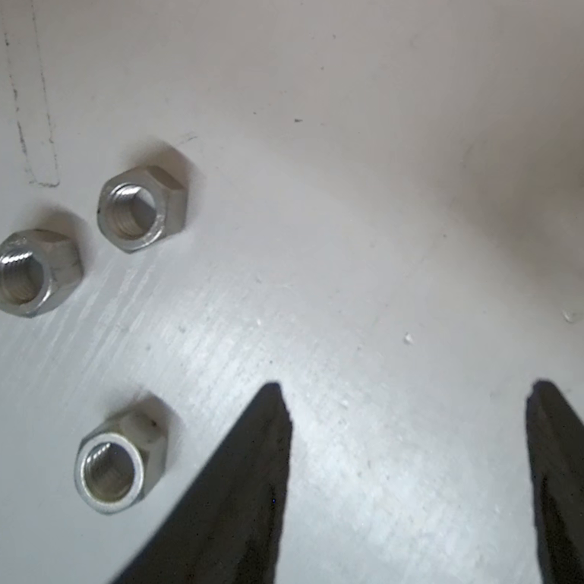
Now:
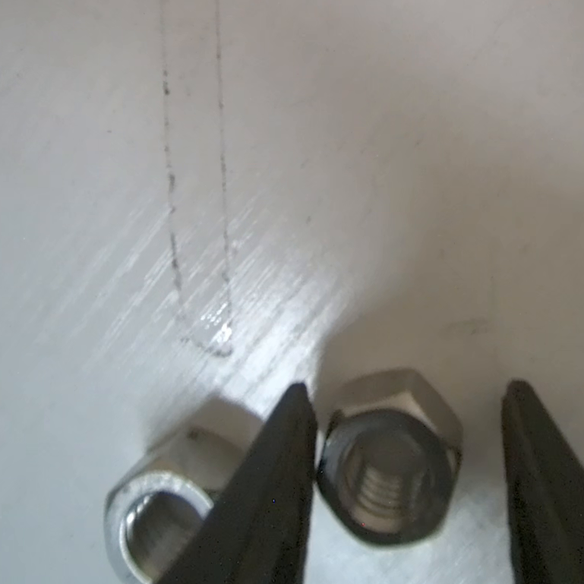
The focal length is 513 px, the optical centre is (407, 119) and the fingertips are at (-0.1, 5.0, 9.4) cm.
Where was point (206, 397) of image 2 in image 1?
[50, 210]
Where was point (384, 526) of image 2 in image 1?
[134, 232]
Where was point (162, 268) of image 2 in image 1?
[15, 144]
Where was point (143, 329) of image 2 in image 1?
[8, 180]
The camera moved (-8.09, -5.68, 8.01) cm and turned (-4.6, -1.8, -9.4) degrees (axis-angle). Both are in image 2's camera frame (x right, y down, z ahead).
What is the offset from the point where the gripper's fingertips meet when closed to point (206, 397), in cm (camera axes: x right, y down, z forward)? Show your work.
In image 1: (50, 210)
Lens distortion: small
Without the rotation = (50, 210) rotated by (4.6, 1.8, 9.4) degrees = (69, 110)
Disparity in y = 110 - 397 = -287 px
Pixels from centre = 110 - 119 = -9 px
Depth = (focal length * move down - pixels from centre * move ahead) / disparity = (513 * (-5.68) - (-9) * 8.01) / (-287) = (-2913.84 - (-72.09)) / (-287) = -2841.75 / (-287) = 9.9 cm
Right of the camera: about -3.9 cm
Down from the camera: about 5.0 cm
Offset = (right, down, depth) - fingertips = (-3.9, 5.0, 9.9) - (-0.1, 5.0, 9.4) = (-3.8, 0.0, 0.5) cm
Between the fingers? maybe
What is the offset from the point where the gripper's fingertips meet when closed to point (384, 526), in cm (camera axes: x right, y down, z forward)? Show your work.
In image 1: (134, 232)
Lens distortion: small
Without the rotation = (134, 232) rotated by (4.6, 1.8, 9.4) degrees = (146, 145)
Disparity in y = 145 - 526 = -381 px
Pixels from centre = 145 - 119 = 26 px
Depth = (focal length * move down - pixels from centre * move ahead) / disparity = (513 * (-5.68) - 26 * 8.01) / (-381) = (-2913.84 - 208.26) / (-381) = -3122.1 / (-381) = 8.2 cm
Right of the camera: about -0.4 cm
Down from the camera: about 6.1 cm
Offset = (right, down, depth) - fingertips = (-0.4, 6.1, 8.2) - (-0.1, 5.0, 9.4) = (-0.3, 1.1, -1.2) cm
Between the fingers? yes
